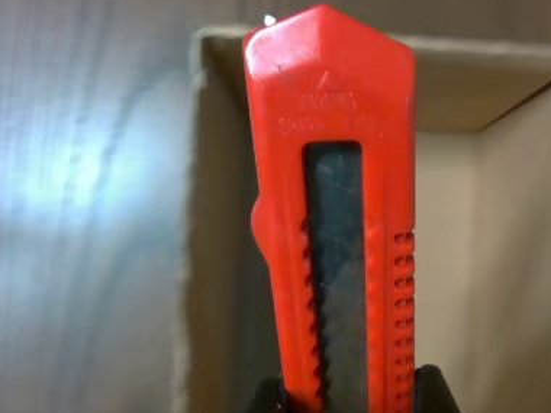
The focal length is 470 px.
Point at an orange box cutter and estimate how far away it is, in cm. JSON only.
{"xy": [329, 73], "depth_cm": 6.2}
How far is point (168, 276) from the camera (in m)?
0.254
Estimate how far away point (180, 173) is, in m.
0.256
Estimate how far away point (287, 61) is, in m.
0.062
